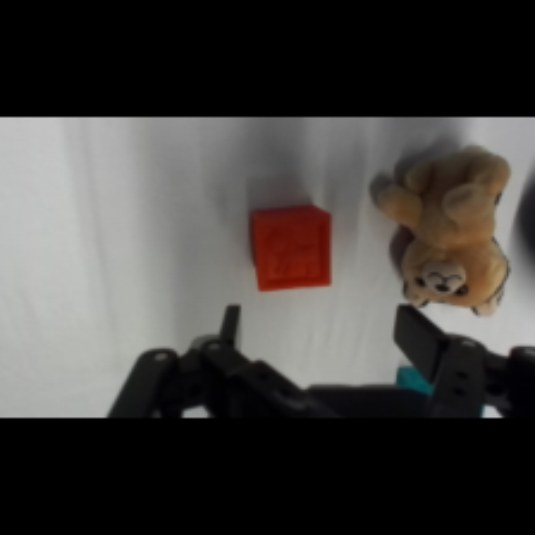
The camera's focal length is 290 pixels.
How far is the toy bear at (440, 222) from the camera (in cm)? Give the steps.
Actual size ≈ 10.9 cm
Opposite edges: (440, 158), (440, 302)
Size in the image = 302 - 158 = 144 px
Distance = focal length × actual size / size in the image = 290 × 10.9 / 144 = 22.0 cm
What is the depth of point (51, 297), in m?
0.256
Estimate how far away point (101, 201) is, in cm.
23.4
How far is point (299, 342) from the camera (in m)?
0.288
